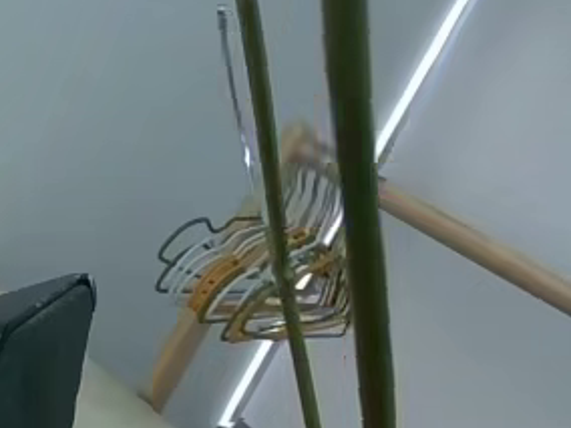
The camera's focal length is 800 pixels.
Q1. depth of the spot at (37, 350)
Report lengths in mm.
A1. 82

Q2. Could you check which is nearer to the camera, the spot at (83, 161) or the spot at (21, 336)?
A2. spot at (21, 336)

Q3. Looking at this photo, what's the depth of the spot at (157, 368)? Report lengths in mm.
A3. 799

